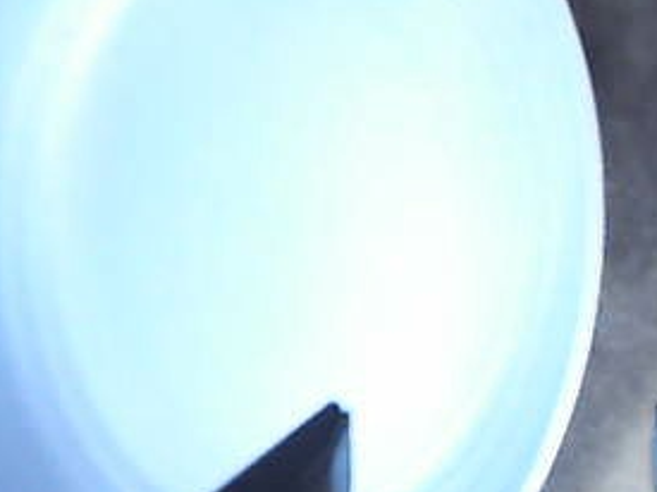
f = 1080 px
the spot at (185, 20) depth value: 270 mm
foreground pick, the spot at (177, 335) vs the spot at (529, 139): The spot at (529, 139)
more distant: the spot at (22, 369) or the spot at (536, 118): The spot at (22, 369)
